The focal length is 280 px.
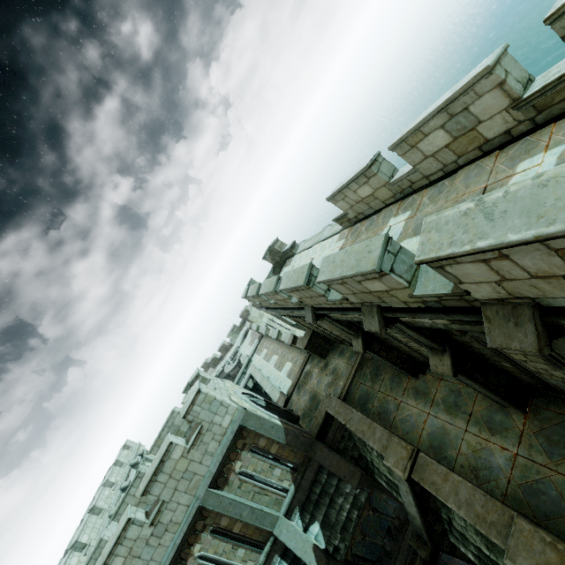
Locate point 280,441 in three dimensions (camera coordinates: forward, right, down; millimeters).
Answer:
(11906, -93, 6716)

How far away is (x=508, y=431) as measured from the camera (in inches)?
275

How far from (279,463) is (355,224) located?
409 inches

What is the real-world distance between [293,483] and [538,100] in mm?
14227

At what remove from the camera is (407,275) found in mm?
4469

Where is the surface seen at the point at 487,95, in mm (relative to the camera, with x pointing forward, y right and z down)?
(4648, 3377, -3072)

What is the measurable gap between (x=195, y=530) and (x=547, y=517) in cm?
1119

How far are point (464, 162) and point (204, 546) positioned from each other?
50.3ft

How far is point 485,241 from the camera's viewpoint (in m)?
2.70

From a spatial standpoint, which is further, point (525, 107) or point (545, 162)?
point (525, 107)

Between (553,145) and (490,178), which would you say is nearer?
(553,145)

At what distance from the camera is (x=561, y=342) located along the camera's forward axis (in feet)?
11.8

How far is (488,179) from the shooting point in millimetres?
5113

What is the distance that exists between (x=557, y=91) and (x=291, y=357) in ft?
64.8

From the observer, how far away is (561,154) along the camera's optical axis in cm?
407

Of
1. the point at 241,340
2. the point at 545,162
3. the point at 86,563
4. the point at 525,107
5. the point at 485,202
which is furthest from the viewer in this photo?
the point at 241,340

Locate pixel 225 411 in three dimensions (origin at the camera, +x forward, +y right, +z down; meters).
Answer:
(11.41, -2.30, 5.23)

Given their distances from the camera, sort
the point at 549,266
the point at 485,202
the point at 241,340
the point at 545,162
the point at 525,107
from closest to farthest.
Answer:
the point at 549,266
the point at 485,202
the point at 545,162
the point at 525,107
the point at 241,340

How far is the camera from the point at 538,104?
14.5ft

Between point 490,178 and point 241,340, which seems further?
point 241,340

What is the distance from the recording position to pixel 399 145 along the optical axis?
632cm

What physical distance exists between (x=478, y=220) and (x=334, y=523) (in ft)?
44.4

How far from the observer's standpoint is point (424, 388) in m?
9.72
